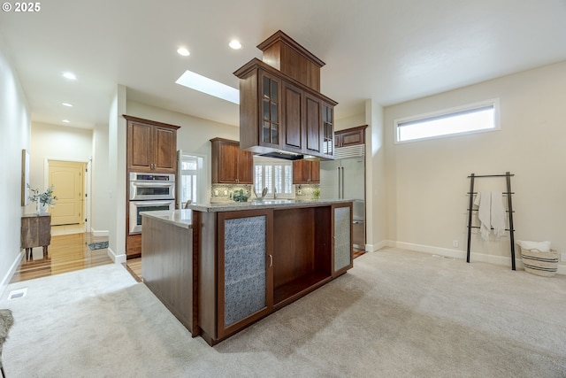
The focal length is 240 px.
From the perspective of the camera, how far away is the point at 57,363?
1607mm

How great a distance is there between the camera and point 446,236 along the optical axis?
14.2 ft

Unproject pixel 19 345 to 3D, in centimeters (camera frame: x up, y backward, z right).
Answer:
(-119, -179, -200)

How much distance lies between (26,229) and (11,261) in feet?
3.17

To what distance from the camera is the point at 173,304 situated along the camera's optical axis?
7.22 feet

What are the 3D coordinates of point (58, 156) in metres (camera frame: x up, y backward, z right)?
(0.88, -6.30, -6.01)

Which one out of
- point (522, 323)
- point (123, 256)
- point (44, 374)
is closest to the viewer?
point (44, 374)

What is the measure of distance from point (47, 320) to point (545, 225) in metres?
6.18

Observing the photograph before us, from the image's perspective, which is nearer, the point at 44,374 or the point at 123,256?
the point at 44,374

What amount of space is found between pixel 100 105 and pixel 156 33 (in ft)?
10.9

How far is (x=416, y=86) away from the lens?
409 centimetres

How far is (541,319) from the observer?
2.17 m

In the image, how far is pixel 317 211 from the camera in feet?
10.5

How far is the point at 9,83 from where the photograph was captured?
3029mm

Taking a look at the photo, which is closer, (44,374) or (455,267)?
(44,374)

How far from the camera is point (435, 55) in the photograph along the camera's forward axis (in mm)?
3182

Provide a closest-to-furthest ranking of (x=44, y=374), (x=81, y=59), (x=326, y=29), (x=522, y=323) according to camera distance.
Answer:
1. (x=44, y=374)
2. (x=522, y=323)
3. (x=326, y=29)
4. (x=81, y=59)

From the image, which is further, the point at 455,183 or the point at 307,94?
the point at 455,183

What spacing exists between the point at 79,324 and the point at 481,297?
159 inches

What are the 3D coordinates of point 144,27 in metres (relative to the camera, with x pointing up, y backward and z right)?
(1.79, -2.60, -1.53)

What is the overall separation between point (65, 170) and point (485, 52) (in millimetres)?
10245

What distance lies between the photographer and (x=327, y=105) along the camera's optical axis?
3.51m

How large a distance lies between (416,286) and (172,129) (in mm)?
4774
